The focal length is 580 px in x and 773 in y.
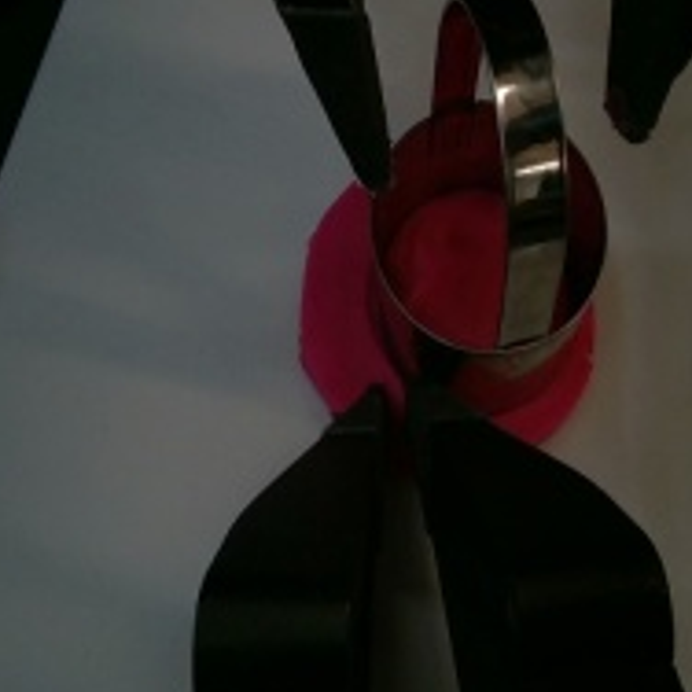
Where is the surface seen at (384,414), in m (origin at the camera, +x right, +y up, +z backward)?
(0.009, -0.012, -0.133)

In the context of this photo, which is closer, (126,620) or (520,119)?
(520,119)

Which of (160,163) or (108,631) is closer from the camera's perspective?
(108,631)

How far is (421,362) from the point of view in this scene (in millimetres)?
126

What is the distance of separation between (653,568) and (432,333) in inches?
2.23

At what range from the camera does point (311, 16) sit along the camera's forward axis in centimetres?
10.2

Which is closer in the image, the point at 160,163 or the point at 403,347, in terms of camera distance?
the point at 403,347

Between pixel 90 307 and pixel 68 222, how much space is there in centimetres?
2.5

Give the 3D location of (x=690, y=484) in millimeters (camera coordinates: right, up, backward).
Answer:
(86, -26, -138)

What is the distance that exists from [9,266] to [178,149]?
56 mm

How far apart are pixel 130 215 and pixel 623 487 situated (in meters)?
0.15

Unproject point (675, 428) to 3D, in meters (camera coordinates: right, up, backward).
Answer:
(0.084, -0.016, -0.142)

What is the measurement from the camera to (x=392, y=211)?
0.13 metres

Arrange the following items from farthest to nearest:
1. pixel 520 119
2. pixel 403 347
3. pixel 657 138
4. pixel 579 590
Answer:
pixel 657 138 → pixel 403 347 → pixel 520 119 → pixel 579 590

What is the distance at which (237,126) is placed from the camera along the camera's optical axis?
0.18 metres

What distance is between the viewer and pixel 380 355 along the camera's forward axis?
0.446ft

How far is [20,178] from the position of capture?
0.609 ft

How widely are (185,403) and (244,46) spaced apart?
0.316 feet

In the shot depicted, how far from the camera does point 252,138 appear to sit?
183 millimetres

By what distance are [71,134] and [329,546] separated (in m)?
0.16

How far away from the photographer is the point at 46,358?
165 millimetres

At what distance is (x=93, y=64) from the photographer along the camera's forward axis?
0.651 feet

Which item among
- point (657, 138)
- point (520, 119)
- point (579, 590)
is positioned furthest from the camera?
point (657, 138)
